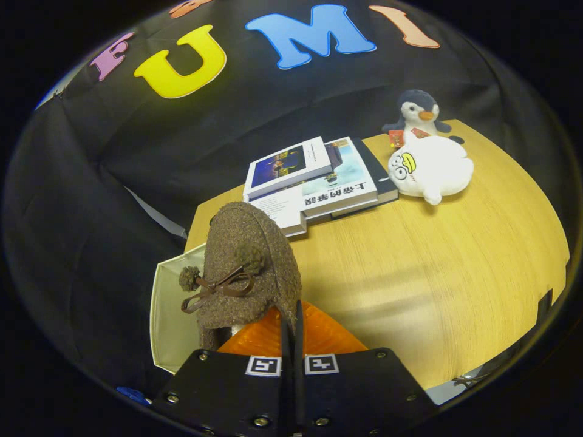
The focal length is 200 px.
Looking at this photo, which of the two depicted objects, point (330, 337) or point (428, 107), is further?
point (428, 107)

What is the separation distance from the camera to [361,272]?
0.35 meters

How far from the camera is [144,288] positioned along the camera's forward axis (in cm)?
66.8

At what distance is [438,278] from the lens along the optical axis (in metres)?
0.27

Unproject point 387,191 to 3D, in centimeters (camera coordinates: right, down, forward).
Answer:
(20.6, -6.9, 39.4)

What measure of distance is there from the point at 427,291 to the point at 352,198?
25.6 cm

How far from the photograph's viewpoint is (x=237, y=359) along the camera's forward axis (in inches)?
2.48

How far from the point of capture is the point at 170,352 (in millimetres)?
245

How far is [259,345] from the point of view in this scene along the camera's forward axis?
0.08 meters

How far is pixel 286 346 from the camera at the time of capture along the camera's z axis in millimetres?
81

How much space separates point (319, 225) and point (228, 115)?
20.88 inches

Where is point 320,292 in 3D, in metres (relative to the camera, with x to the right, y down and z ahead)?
(0.057, 0.167, 0.363)

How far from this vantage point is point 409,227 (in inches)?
14.10

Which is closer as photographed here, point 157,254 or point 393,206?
point 393,206

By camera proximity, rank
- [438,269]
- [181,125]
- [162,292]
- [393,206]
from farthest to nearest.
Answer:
[181,125] → [393,206] → [162,292] → [438,269]

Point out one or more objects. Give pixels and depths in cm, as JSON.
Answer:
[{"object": "white plush toy", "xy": [433, 167], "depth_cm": 31.1}, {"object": "wooden table", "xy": [433, 272], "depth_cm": 28.4}, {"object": "brown woolly shoe", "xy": [248, 267], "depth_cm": 13.1}, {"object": "penguin plush", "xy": [418, 112], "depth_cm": 32.1}, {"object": "white storage box", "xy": [166, 309], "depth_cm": 30.9}]

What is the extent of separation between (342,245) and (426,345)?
29.4 centimetres

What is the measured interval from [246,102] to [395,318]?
2.558 feet
